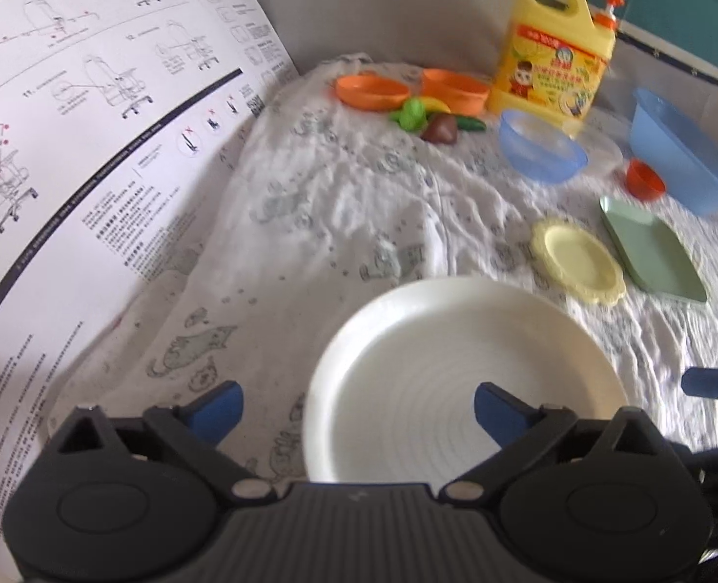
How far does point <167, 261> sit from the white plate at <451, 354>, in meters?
0.232 m
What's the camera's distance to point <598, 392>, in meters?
0.179 m
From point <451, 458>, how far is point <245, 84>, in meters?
0.474 m
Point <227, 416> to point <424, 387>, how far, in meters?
0.109 m
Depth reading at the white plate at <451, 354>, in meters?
0.201 m
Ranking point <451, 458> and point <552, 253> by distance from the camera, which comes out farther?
point <552, 253>
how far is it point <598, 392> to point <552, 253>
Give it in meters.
0.131 m
